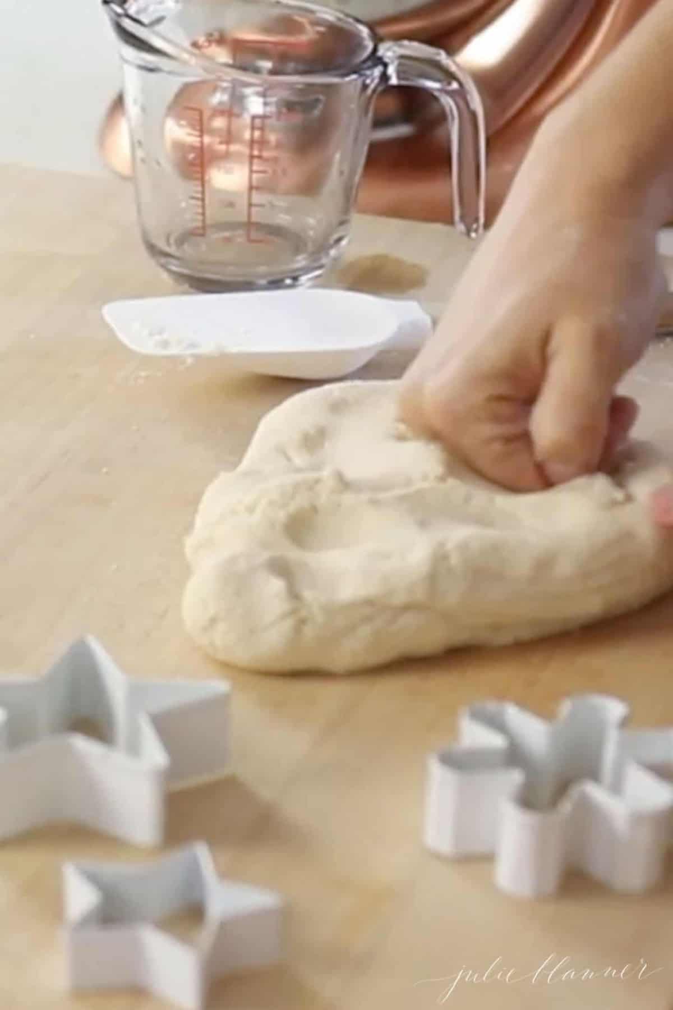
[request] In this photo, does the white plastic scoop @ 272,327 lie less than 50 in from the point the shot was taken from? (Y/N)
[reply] Y
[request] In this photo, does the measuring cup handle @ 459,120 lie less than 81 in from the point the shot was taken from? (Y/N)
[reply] Y
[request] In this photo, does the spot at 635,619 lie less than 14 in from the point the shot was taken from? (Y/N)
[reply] N
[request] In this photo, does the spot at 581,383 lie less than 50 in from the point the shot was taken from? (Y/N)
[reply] Y
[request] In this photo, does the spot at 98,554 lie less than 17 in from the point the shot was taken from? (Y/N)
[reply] N
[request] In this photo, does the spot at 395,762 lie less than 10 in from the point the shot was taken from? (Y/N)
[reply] N
